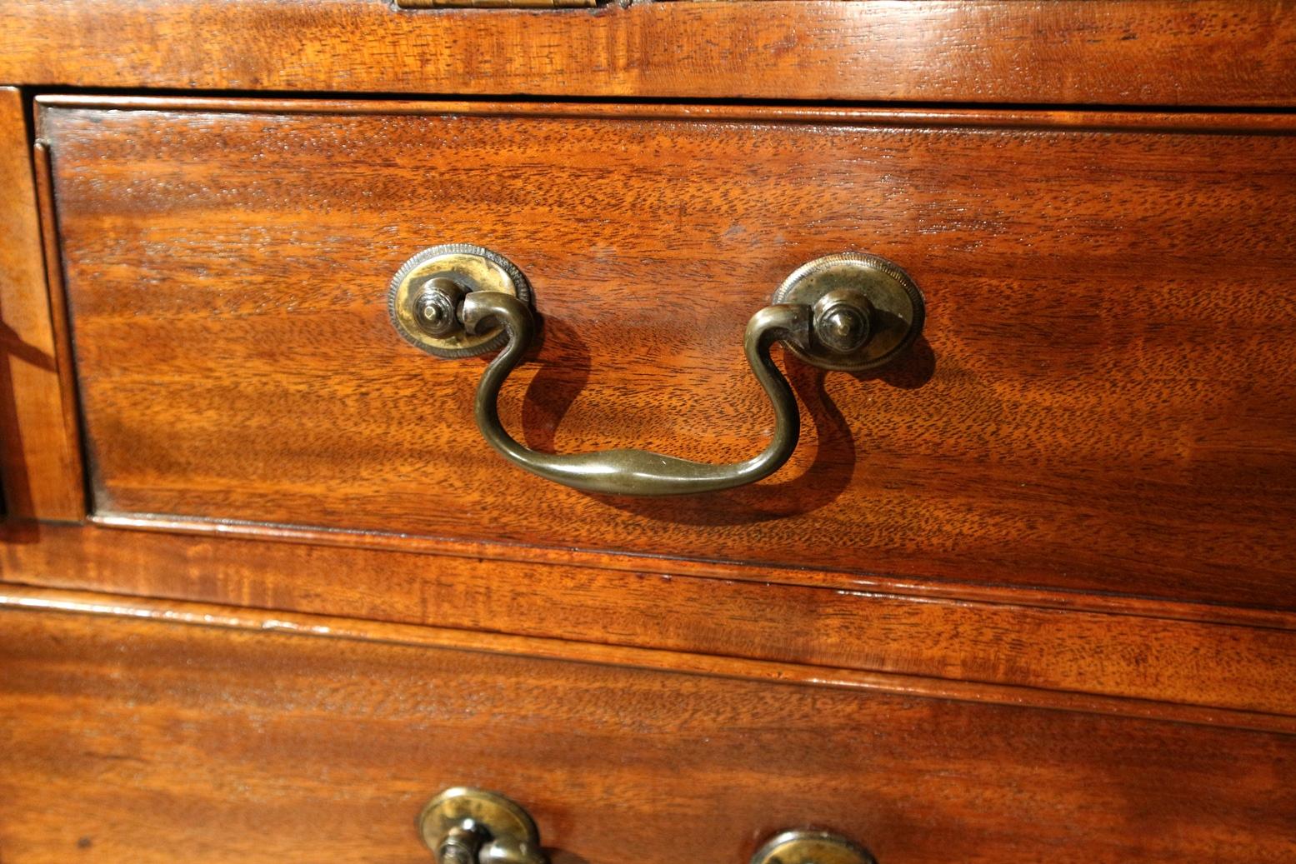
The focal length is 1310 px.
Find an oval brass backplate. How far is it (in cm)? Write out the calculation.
Pixel: (879, 293)
Edge pixels: (786, 279), (922, 331)
Apparent size = √((922 − 786)² + (331 − 279)²) = 146 px
True size ≈ 2.9 cm
Depth = focal length × true size ÷ apparent size = 1310 × 2.9 ÷ 146 = 26.0 cm
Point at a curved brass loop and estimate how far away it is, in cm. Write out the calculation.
Pixel: (796, 317)
Edge pixels: (392, 322), (905, 348)
Apparent size = √((905 − 392)² + (348 − 322)²) = 514 px
True size ≈ 10.5 cm
Depth = focal length × true size ÷ apparent size = 1310 × 10.5 ÷ 514 = 26.8 cm
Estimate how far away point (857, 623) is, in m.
0.29
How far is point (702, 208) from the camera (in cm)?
26.9
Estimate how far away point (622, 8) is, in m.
0.26
